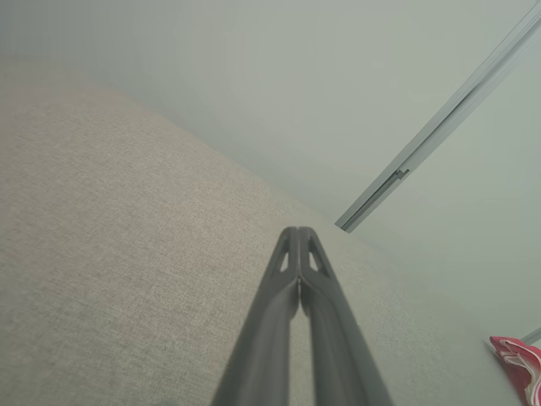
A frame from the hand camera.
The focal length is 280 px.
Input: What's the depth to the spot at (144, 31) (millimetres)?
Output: 607 millimetres
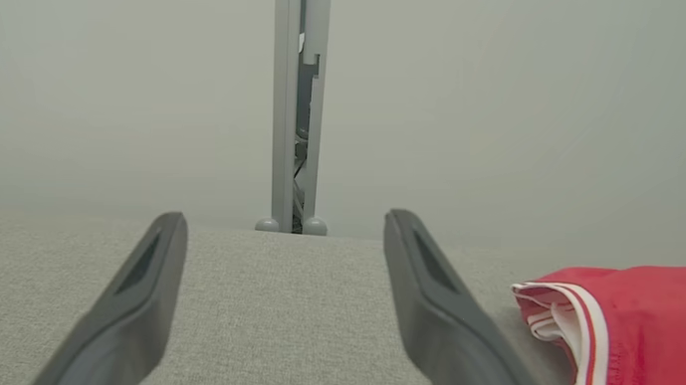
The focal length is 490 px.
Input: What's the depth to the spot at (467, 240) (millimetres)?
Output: 814 millimetres
